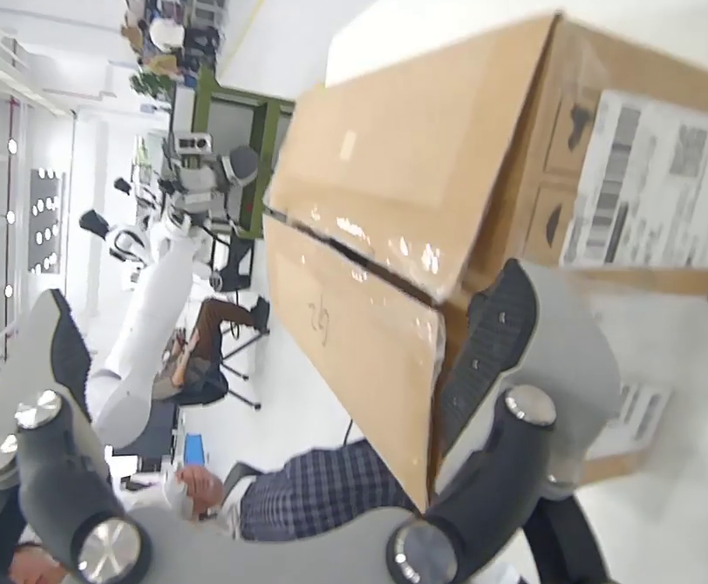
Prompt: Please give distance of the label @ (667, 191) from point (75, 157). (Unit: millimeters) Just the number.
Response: 6889

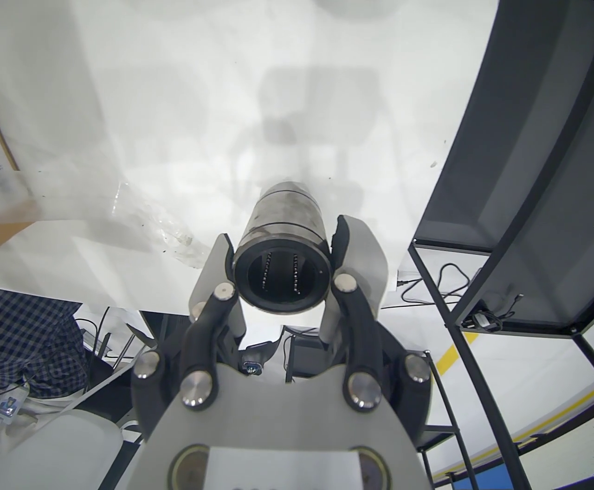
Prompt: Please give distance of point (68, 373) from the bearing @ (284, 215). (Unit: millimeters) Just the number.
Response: 1028

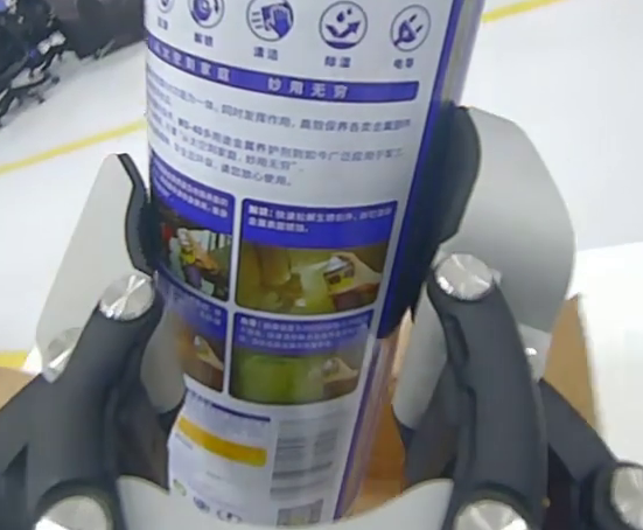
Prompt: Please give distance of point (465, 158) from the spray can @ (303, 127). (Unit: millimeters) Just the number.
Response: 30

